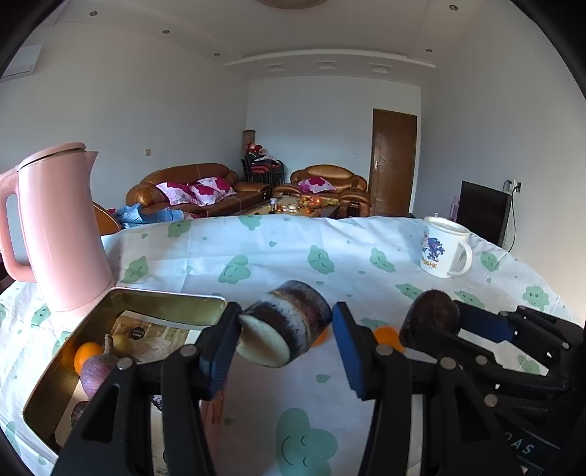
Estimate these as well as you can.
Q1. Depth of the point at (230,240) from the viewer? Reply in plain English.
A1. The depth at the point at (230,240) is 379 mm.

Q2. What distance separates the point at (366,288) from the camera? Reply in plain English.
A2. The camera is separated from the point at (366,288) by 315 mm.

Q3. Can you tell if the point at (212,350) is closer to the camera than the point at (332,138)? Reply YES or NO.
A3. YES

Q4. What's the front-to-back distance from the point at (441,360) to the point at (178,77), relative to the camera? Reply in plain English.
A4. The distance from the camera to the point at (178,77) exceeds that to the point at (441,360) by 2165 mm.

Q5. Please determine how far apart the point at (212,350) and the point at (178,77) are. Reply in plain English.
A5. Taking depth into account, the point at (212,350) and the point at (178,77) are 3658 mm apart.

Q6. Depth of the point at (435,299) from the viewer? Reply in plain English.
A6. Along the camera's viewing axis, the point at (435,299) is 121 mm out.

Q7. How long would a straight line from the point at (332,138) to the point at (441,360) be? Reply in plain English.
A7. The point at (332,138) and the point at (441,360) sit about 4427 mm from each other.

